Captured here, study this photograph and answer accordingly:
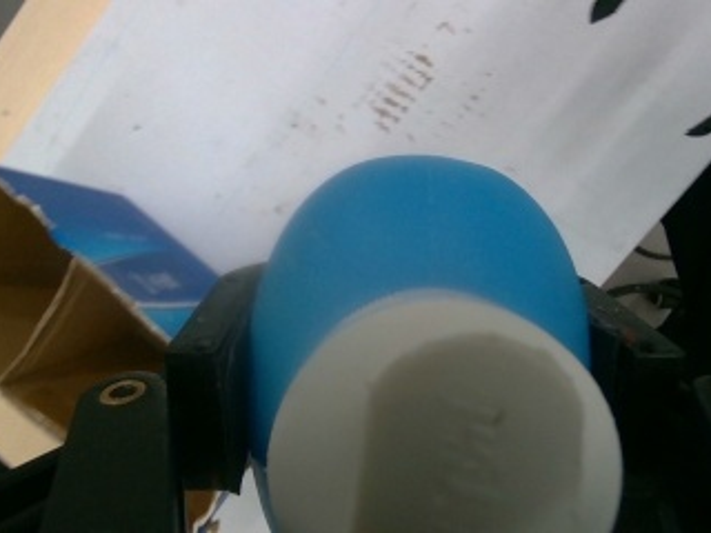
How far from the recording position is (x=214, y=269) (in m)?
0.443

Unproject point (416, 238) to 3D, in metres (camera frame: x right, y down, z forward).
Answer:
(0.009, -0.004, 0.073)

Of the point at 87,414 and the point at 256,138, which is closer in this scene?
the point at 87,414

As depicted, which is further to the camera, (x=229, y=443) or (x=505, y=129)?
(x=505, y=129)

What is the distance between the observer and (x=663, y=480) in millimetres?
73

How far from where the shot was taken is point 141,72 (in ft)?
1.450

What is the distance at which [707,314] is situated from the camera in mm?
509

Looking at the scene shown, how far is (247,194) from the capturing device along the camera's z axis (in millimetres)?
436

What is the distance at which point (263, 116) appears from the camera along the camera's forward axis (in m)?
0.432

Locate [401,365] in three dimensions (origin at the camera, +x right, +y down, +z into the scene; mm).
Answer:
(5, 12, 57)

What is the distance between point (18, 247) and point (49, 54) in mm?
200

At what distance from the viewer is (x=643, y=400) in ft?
0.243

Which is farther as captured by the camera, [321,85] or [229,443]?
[321,85]

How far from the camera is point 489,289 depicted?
0.070 meters

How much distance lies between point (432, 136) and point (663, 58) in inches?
7.76

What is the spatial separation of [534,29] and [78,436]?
44.9 centimetres

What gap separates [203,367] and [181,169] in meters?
0.409

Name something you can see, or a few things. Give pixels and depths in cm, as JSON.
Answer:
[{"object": "bottle", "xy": [425, 267], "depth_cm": 7.0}, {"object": "box", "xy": [14, 276], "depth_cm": 39.4}]
